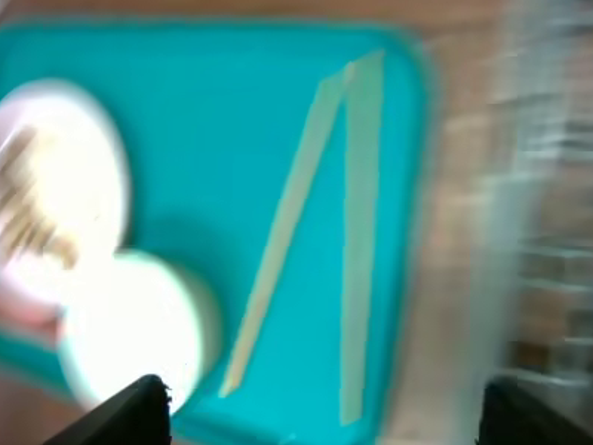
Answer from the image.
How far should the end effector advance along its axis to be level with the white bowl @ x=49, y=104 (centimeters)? Around 34.0 centimeters to go.
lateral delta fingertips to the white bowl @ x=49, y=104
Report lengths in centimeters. Looks like 23.6 centimeters left.
